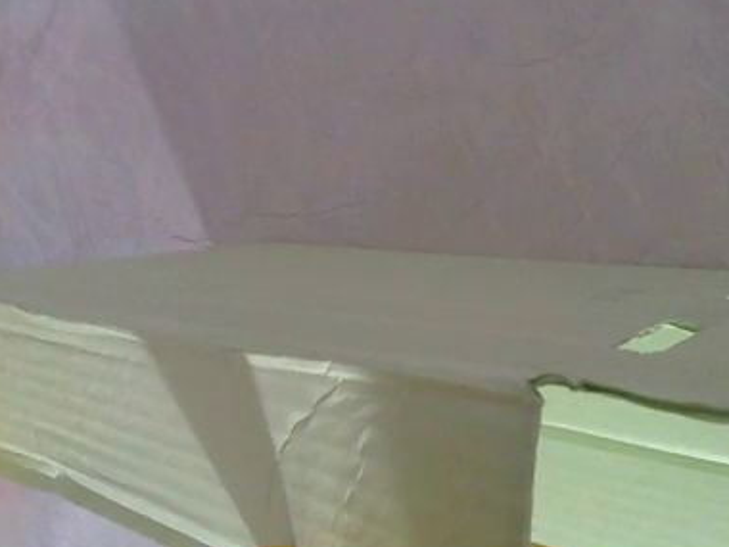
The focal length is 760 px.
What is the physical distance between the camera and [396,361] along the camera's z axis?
0.253ft

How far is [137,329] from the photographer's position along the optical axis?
10.8 centimetres

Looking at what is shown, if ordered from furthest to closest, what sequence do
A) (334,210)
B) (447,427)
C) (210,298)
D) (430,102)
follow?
(334,210) > (430,102) > (210,298) > (447,427)

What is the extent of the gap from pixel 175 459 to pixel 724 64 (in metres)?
0.123

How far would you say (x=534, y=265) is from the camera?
0.165 metres

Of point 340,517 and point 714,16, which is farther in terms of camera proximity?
point 714,16

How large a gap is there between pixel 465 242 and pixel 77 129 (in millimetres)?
183

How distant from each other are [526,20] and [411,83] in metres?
0.034

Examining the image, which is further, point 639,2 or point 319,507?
point 639,2

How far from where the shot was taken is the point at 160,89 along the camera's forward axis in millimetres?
262

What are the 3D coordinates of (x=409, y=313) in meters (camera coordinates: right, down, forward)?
(0.006, 0.006, 0.106)

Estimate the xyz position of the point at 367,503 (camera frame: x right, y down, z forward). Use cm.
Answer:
(0.0, 2.5, 8.0)

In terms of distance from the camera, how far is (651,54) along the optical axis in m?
0.153

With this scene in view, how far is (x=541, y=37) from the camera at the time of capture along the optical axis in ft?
0.553

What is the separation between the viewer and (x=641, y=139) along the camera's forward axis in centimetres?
15.6

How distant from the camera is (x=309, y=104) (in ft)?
0.711

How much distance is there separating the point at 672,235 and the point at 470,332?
82mm

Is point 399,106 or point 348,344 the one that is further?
point 399,106

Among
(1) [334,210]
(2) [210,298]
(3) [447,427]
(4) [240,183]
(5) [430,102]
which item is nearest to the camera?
(3) [447,427]

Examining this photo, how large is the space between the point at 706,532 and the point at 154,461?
0.374 ft

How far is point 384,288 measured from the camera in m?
0.133

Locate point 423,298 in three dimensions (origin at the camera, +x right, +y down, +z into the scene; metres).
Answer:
(0.009, 0.004, 0.121)

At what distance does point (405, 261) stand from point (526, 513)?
0.111m
